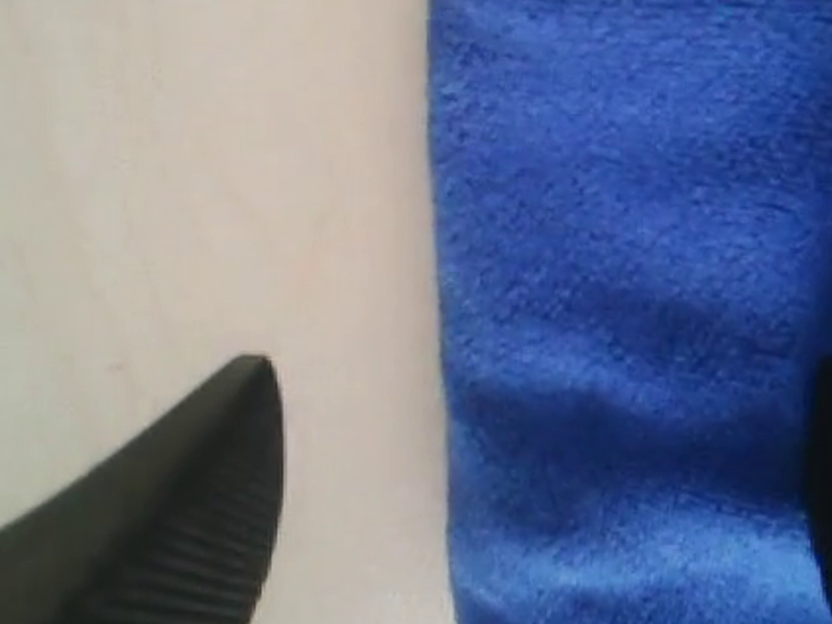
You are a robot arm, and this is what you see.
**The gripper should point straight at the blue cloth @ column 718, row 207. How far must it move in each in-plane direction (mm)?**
20 right, then 28 up

